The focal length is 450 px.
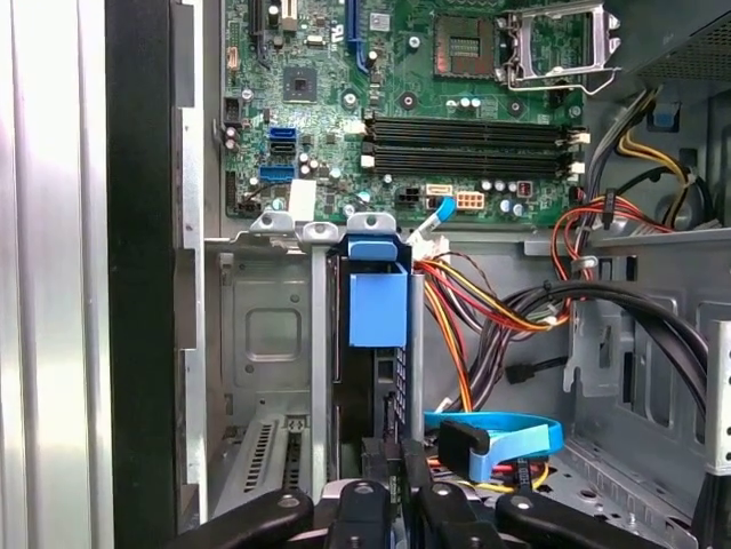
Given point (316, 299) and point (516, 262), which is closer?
point (316, 299)

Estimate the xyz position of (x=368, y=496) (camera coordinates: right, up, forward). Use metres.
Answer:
(0.001, -0.052, 0.108)

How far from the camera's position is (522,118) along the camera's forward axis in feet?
1.036

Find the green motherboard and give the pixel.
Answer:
(388, 103)

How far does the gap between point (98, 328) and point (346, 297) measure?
0.740 ft

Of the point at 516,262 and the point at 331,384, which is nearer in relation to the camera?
the point at 331,384

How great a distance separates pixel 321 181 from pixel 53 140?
7.12 inches

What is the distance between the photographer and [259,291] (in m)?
0.312

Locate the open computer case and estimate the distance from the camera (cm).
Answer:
(144, 287), 13.8 cm

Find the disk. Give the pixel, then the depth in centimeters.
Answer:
(377, 342), 16.3 centimeters

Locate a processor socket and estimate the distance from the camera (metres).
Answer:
[465, 47], 0.309 metres

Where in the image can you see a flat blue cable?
(503, 440)

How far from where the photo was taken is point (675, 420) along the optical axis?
237mm

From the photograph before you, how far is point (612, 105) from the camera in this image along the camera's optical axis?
1.090 feet

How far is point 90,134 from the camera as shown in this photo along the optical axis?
300 millimetres

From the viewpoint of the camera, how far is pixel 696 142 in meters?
0.340

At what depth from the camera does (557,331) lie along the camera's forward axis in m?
0.334

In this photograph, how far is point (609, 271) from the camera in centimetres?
30.2

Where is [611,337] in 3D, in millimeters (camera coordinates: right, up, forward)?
(155, -36, 282)

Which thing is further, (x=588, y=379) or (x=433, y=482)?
(x=588, y=379)

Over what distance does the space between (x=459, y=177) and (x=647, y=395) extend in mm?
202

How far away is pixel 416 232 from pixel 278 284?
0.357 ft
